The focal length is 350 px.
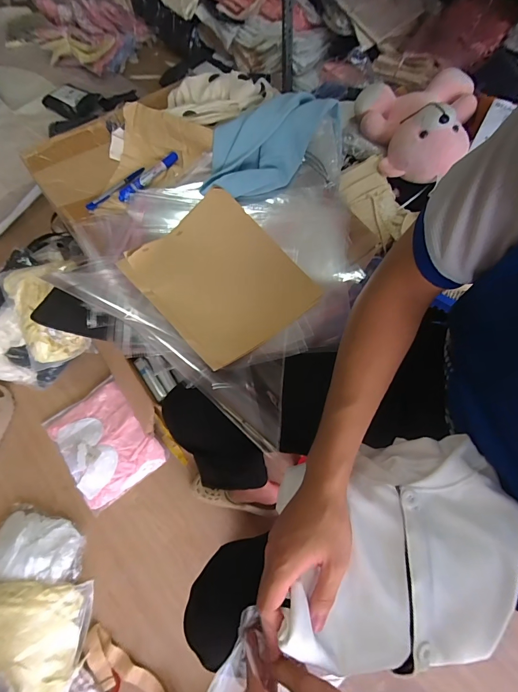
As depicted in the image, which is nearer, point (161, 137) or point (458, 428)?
point (458, 428)

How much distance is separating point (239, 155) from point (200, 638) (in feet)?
2.35

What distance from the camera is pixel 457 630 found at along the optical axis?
0.34 m

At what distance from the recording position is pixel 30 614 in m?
0.81

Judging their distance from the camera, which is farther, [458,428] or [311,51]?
[311,51]

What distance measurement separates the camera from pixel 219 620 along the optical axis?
0.44m

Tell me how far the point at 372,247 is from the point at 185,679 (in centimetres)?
103.8

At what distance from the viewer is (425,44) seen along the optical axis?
120.5 cm

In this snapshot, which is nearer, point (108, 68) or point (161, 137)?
point (161, 137)

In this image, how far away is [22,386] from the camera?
3.608ft

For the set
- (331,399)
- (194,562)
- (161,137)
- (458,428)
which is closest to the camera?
(331,399)

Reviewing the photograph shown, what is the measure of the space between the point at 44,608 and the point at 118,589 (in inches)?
6.35

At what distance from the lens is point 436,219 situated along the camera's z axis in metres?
0.32

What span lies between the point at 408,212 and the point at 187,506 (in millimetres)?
932

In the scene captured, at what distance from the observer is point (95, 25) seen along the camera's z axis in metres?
1.65

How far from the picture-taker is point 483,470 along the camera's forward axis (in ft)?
1.29

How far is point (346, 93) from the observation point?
0.95m

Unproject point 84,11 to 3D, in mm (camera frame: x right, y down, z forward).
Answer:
(-797, -1527, 1616)

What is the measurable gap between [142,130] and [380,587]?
0.78m

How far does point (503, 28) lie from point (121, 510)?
1878mm

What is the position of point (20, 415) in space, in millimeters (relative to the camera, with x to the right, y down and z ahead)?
(-719, 210, 1068)

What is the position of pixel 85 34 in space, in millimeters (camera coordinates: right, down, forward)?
(-807, -1446, 1643)

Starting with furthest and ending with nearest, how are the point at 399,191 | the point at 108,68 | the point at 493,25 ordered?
the point at 108,68 → the point at 493,25 → the point at 399,191
